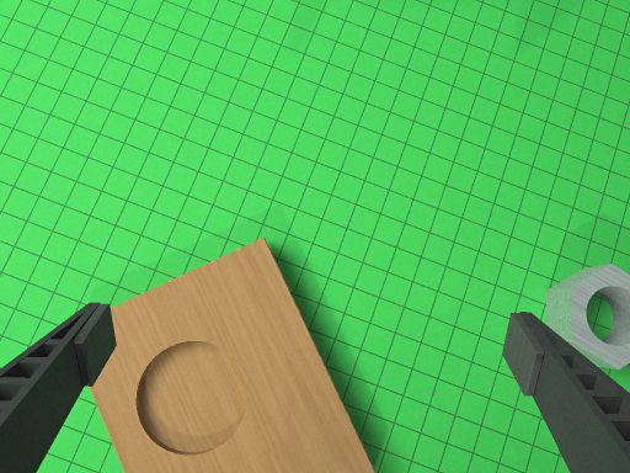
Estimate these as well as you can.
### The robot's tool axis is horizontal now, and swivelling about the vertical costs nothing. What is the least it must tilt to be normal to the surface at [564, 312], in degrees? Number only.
1

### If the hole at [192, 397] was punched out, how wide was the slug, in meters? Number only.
0.045

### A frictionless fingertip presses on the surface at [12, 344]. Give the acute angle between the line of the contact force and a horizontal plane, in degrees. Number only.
90

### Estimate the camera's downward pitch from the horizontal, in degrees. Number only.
80

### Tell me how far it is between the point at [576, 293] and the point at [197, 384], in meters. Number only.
0.164

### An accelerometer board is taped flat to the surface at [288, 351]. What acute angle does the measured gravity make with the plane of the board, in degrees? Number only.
90

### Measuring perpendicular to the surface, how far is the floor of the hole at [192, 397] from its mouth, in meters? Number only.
0.005

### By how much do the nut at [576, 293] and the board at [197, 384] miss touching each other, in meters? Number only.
0.097

